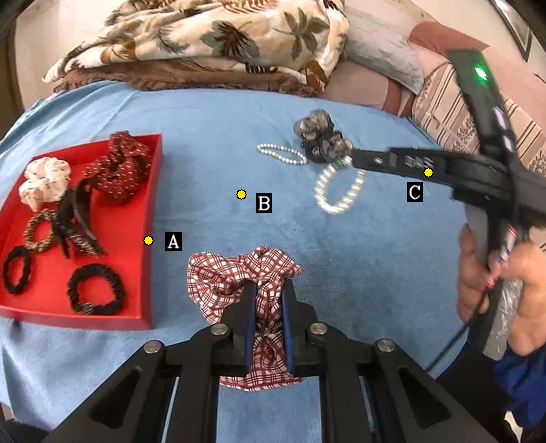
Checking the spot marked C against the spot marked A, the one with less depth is the spot marked C.
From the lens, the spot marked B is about 25.4 centimeters away.
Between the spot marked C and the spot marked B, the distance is 19.8 centimeters.
